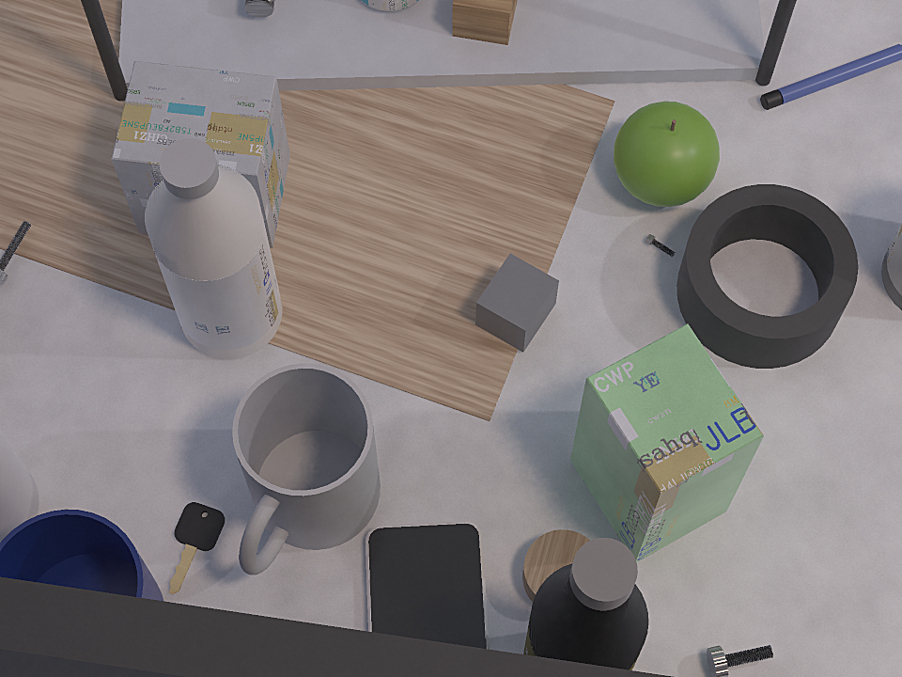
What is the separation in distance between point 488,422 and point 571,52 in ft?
0.869

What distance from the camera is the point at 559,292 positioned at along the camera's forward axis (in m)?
1.087

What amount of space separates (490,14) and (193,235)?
29.2cm

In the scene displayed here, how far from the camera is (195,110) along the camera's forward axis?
40.32 inches

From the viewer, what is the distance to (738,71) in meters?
1.138

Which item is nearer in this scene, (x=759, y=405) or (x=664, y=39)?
(x=759, y=405)

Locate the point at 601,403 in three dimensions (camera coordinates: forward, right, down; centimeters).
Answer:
(91.5, 8.1, 3.5)

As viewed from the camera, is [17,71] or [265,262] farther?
[17,71]

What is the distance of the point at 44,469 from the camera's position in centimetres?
104.0

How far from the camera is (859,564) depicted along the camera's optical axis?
1.017m

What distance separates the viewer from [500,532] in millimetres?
1025

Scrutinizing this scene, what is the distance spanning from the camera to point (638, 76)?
114.0 cm

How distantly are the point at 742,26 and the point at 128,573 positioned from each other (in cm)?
54.0

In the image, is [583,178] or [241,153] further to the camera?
[583,178]

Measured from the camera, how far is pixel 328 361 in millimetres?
1066

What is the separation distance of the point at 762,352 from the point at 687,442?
161 mm

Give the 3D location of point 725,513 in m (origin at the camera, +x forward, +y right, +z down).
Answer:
(1.029, 0.166, 0.106)
